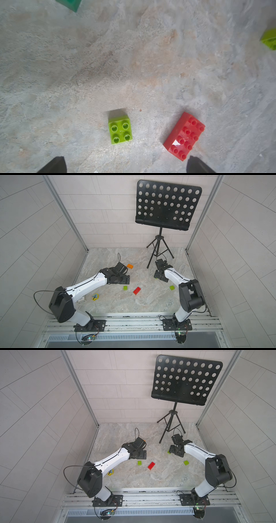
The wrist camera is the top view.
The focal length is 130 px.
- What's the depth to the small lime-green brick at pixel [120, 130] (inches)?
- 7.2 inches
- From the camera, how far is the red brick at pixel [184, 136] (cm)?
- 20.6 centimetres
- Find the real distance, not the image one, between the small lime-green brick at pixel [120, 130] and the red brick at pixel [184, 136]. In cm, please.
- 9.9 centimetres
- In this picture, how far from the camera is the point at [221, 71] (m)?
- 0.229 metres
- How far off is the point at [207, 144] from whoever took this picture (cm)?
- 23.6 centimetres
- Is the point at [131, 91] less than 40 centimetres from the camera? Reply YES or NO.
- YES
